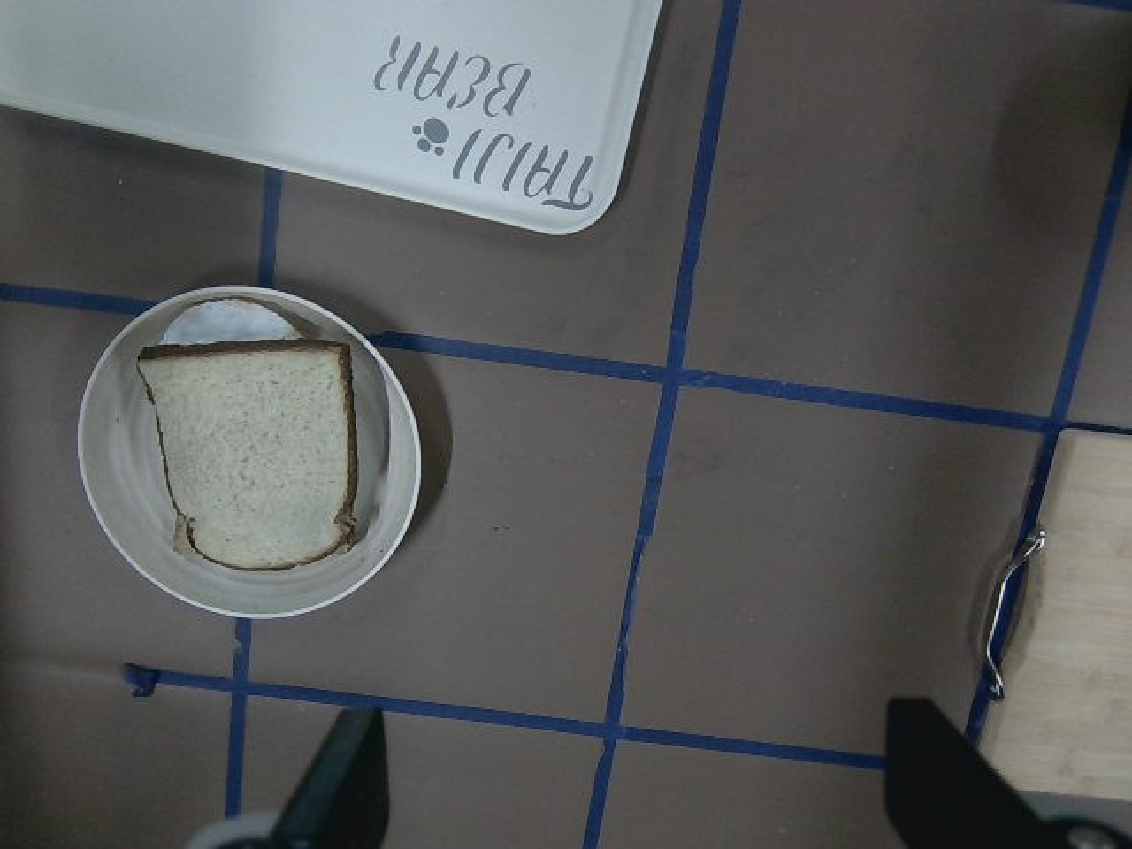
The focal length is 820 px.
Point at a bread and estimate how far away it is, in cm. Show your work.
Location: (257, 434)
Opposite edges: (163, 460), (355, 449)
Span in the image = sqrt((355 - 163)^2 + (460 - 449)^2) = 192 px
Real span ≈ 11.1 cm
Depth = focal length * real span / span in the image = 820 * 11.1 / 192 = 47.4 cm
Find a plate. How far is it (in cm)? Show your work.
Location: (119, 451)
Opposite edges: (78, 451), (420, 451)
Span in the image = 420 - 78 = 342 px
Real span ≈ 20.0 cm
Depth = focal length * real span / span in the image = 820 * 20.0 / 342 = 48.0 cm
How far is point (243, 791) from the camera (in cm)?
55.4
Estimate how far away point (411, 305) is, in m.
0.488
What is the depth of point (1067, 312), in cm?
48.7
